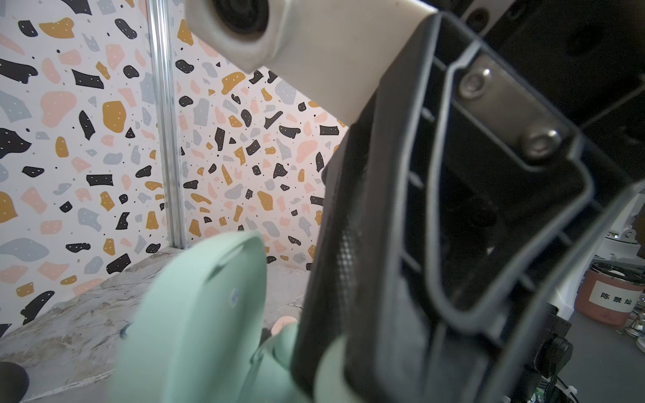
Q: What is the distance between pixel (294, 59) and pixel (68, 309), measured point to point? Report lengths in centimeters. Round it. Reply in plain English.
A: distance from pixel (294, 59) to pixel (68, 309) is roughly 59 cm
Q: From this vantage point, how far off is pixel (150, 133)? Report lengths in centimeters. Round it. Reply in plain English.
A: The z-distance from the camera to pixel (150, 133) is 59 cm.
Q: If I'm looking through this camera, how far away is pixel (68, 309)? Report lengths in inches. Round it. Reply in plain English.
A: The distance from the camera to pixel (68, 309) is 16 in.
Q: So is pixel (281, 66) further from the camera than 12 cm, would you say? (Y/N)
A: N.
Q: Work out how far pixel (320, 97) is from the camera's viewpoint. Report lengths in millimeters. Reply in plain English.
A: The distance between the lens and pixel (320, 97) is 98 mm.
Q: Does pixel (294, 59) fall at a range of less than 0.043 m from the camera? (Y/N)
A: N.
